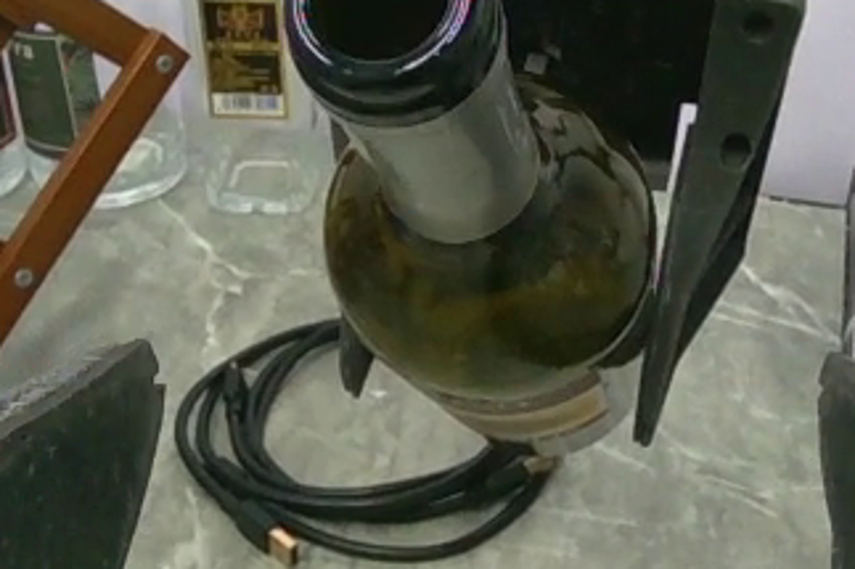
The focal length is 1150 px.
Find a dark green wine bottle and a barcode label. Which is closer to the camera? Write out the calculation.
Dark green wine bottle: pixel (491, 247), depth ~ 22.2 cm
Barcode label: pixel (234, 104), depth ~ 64.5 cm
Compare the depths: 22.2 < 64.5
Closer to the camera: dark green wine bottle
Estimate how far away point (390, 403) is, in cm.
53.4
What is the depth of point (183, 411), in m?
0.505
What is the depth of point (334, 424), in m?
0.520
